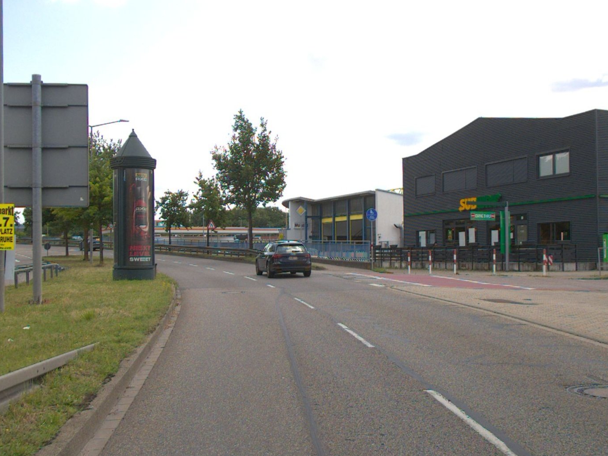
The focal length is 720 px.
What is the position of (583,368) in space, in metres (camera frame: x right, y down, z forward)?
(3.30, 1.58, 8.53)

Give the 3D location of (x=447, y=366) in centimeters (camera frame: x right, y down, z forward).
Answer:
(177, 163, 883)

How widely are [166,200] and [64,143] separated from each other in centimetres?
5515

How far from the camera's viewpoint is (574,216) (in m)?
35.6

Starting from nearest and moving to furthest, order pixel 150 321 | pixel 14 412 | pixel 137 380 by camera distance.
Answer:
pixel 14 412 < pixel 137 380 < pixel 150 321

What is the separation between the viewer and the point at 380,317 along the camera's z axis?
578 inches

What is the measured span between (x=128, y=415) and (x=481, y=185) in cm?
3871

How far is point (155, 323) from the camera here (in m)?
12.1

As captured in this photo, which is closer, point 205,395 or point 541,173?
point 205,395

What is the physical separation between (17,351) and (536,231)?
33147 millimetres

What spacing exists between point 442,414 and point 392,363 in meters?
2.72

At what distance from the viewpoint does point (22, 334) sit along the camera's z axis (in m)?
11.8

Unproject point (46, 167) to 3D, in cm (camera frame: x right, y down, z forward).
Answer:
(-658, -147, 1813)

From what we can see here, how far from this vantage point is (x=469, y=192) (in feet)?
144

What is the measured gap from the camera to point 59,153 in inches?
716

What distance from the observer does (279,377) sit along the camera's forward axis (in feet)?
27.1

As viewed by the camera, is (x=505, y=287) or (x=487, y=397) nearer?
(x=487, y=397)

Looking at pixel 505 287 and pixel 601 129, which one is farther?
pixel 601 129

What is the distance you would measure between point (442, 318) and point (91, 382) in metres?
8.59

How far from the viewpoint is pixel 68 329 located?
12.1 metres

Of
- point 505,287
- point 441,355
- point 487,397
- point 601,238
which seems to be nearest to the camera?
point 487,397

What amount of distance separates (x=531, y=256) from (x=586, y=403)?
110 feet

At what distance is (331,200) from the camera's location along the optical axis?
7043 centimetres
